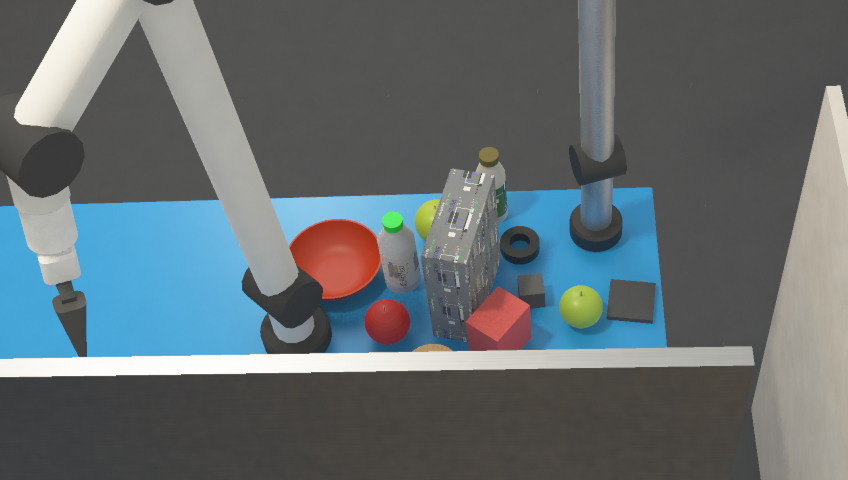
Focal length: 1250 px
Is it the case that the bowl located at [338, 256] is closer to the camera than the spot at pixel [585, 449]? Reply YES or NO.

NO.

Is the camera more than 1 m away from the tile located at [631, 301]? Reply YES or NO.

YES.

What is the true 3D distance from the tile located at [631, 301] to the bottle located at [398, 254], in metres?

About 0.35 m.

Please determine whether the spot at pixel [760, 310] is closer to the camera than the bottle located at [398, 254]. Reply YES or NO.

NO.

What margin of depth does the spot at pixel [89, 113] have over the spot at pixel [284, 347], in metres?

About 1.43 m.

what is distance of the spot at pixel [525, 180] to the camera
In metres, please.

About 3.00 m.

